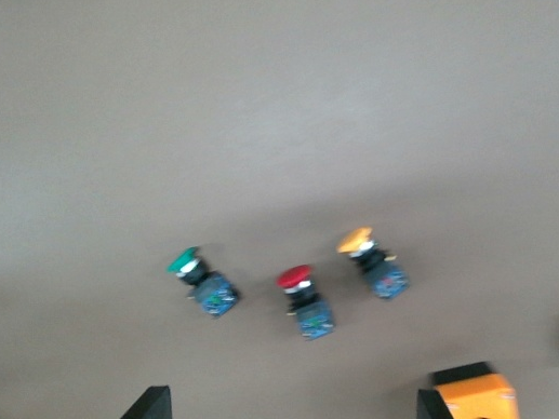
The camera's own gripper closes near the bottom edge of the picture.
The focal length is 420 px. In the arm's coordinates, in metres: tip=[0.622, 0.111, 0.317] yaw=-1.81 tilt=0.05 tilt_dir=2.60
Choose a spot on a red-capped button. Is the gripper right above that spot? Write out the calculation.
Red-capped button: at (297, 273)
Spot straight below the gripper: (317, 254)
Gap right in the image: about -0.022 m
Gap up in the image: about -0.018 m
Image right, in the arm's axes = (cos(yaw), sin(yaw)) = (cos(-1.81), sin(-1.81)) = (-0.237, -0.972)
Image up, in the arm's axes = (-sin(yaw), cos(yaw)) = (0.972, -0.237)
Move = gap right * image right + gap up * image up = -0.022 * (-0.237, -0.972) + (-0.018) * (0.972, -0.237) = (-0.012, 0.026) m
Goal = tip + move = (0.622, 0.111) + (-0.012, 0.026) = (0.610, 0.137) m
Length of the move = sqrt((-0.012)^2 + 0.026^2) = 0.029 m
Lined up (within 0.02 m)? 0.029 >= 0.02, so no
